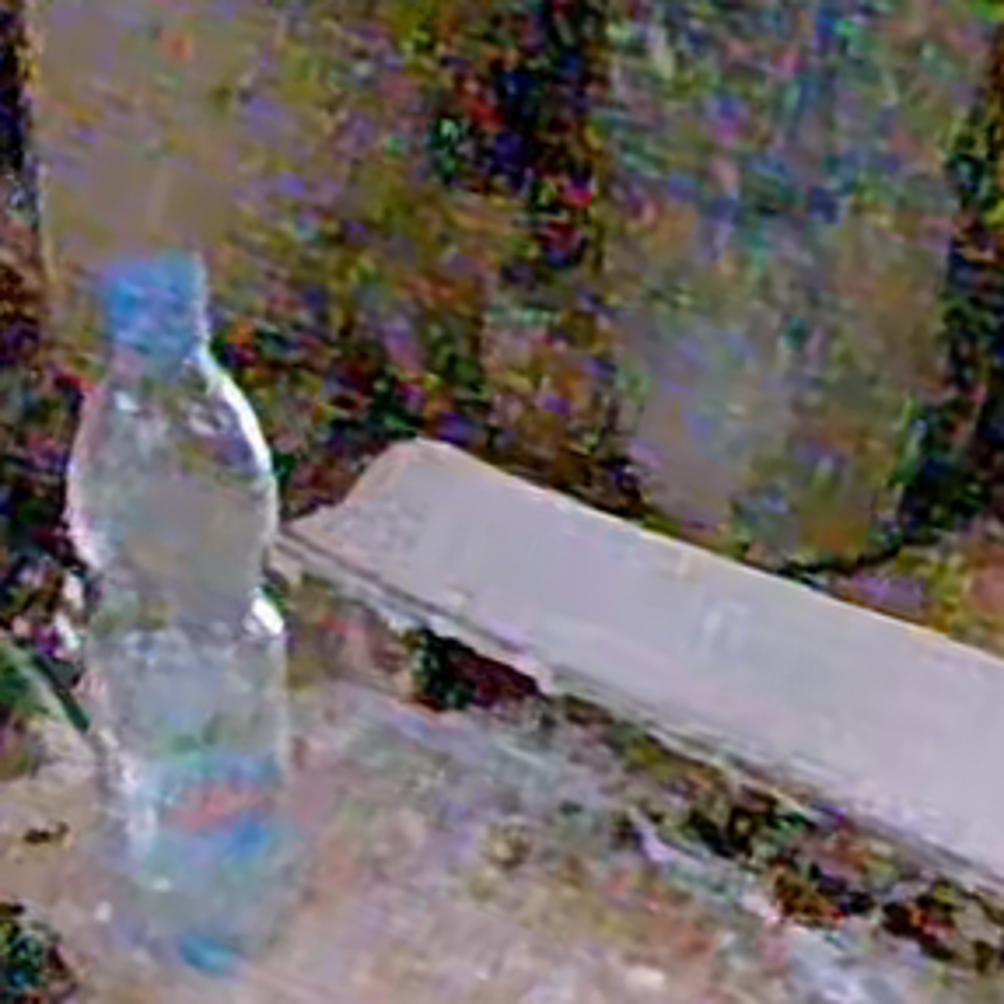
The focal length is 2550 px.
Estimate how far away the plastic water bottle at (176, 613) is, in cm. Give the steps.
Edge pixels: (158, 253), (208, 968)
Real size: about 24.0 cm
Size in pixels = sqrt((208 - 158)^2 + (968 - 253)^2) = 717 px
Distance from the camera = focal length * real size / size in pixels = 2550 * 24.0 / 717 = 85.4 cm
